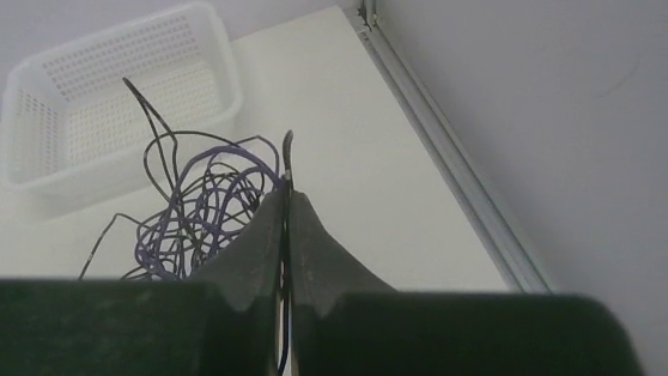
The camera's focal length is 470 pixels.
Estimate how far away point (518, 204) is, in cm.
62.0
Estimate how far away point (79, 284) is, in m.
0.04
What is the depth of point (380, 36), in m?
0.88
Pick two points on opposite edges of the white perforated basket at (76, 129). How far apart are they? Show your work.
Real size ≈ 35.6 cm
Edge pixels: (2, 146), (236, 72)
Size in the image = sqrt((236 - 2)^2 + (146 - 72)^2) = 245 px
